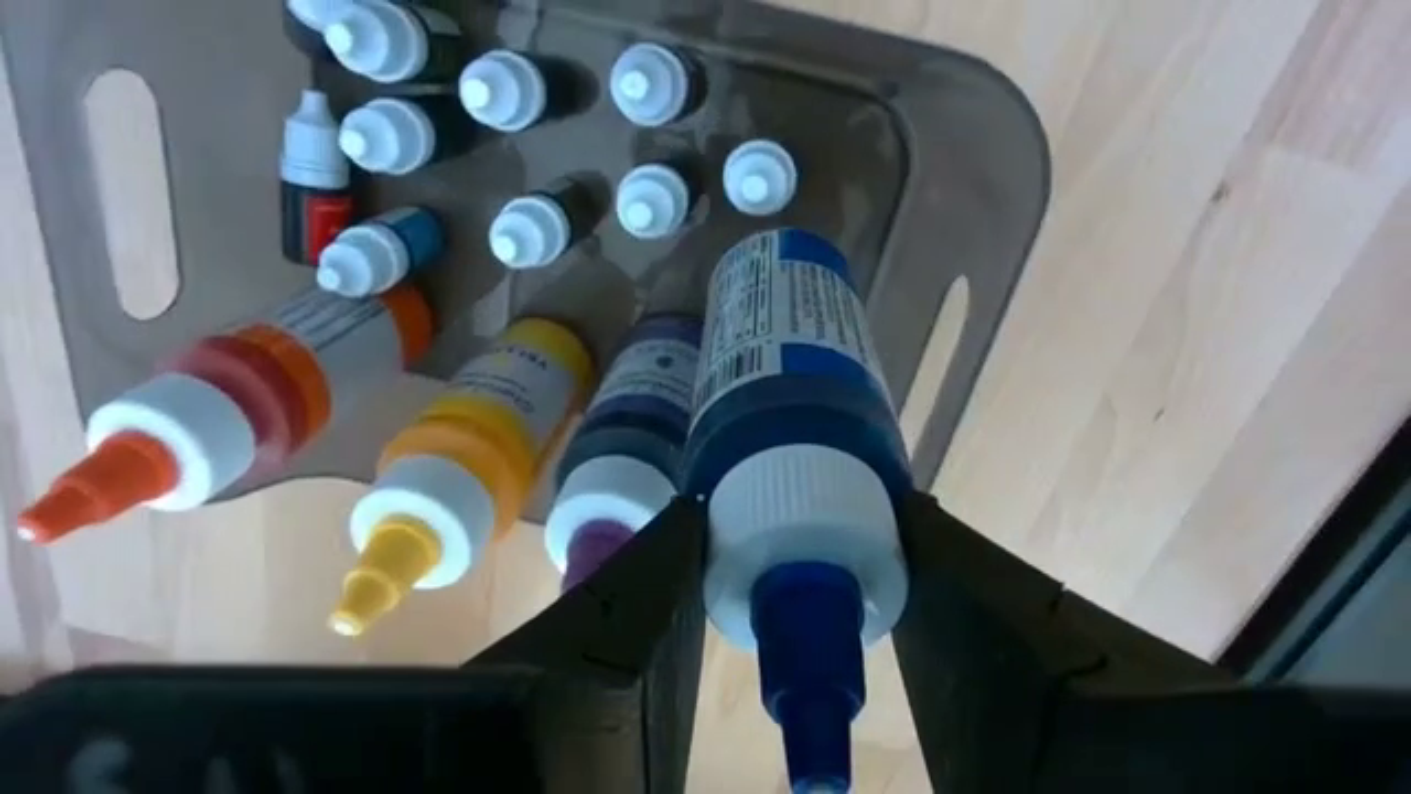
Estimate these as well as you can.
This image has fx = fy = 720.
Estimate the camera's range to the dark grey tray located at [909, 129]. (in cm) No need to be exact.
20
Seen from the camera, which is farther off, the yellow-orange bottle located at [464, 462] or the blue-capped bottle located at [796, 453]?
yellow-orange bottle
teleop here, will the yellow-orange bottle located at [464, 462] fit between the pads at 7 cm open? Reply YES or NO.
YES
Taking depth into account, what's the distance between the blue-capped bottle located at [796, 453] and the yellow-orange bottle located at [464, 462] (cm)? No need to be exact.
9
